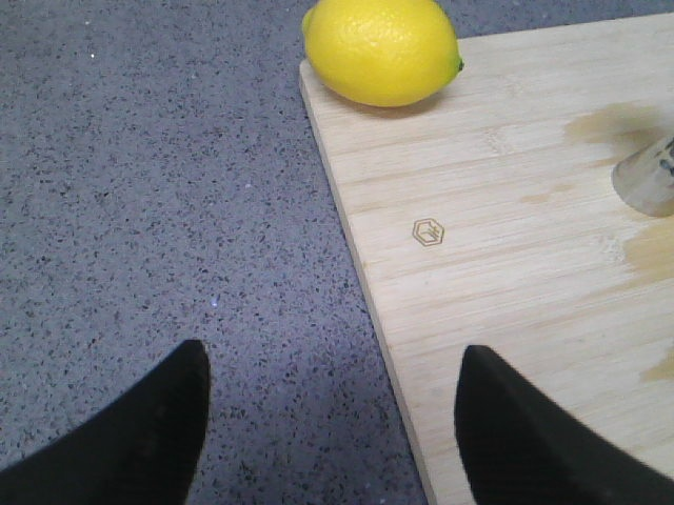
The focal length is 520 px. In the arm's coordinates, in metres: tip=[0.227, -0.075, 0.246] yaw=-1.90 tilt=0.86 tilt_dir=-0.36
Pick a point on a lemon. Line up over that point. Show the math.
Lemon: at (382, 53)
Spot straight below the gripper: (313, 448)
Gap right in the image ≈ 0.025 m
Gap up in the image ≈ 0.180 m
Image right, in the arm's axes = (cos(yaw), sin(yaw)) = (cos(-1.90), sin(-1.90)) = (-0.323, -0.946)
Image up, in the arm's axes = (-sin(yaw), cos(yaw)) = (0.946, -0.323)
Move = gap right × image right + gap up × image up = 0.025 × (-0.323, -0.946) + 0.180 × (0.946, -0.323) = (0.162, -0.082) m
Target = tip + move = (0.227, -0.075) + (0.162, -0.082) = (0.389, -0.157) m
Length of the move = √(0.162² + (-0.082)²) = 0.182 m
Lined up already (within 0.02 m)? 0.182 ≥ 0.02, so no
